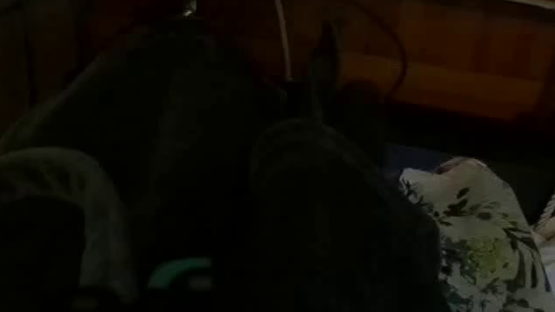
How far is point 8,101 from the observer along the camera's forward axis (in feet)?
3.367

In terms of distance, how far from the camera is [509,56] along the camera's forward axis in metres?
1.242

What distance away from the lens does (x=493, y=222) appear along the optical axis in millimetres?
634

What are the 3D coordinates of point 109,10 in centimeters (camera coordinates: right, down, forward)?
(-34.0, -29.6, 131.7)

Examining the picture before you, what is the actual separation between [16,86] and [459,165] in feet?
2.325

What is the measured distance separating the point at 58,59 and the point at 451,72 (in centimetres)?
75.4

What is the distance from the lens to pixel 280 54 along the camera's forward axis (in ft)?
4.325

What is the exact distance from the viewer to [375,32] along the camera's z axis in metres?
1.266

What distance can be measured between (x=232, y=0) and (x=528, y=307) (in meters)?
0.925

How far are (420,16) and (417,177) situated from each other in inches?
24.17

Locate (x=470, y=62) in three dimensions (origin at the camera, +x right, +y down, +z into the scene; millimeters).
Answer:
(387, -189, 1259)

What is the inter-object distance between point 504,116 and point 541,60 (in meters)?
0.134

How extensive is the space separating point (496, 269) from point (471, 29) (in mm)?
769

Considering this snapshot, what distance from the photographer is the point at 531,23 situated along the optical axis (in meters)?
1.205

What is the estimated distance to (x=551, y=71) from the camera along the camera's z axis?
4.069ft

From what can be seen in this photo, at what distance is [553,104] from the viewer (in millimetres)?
1269

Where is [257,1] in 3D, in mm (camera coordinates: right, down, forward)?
(-39, -310, 1278)

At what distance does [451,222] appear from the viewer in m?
0.639
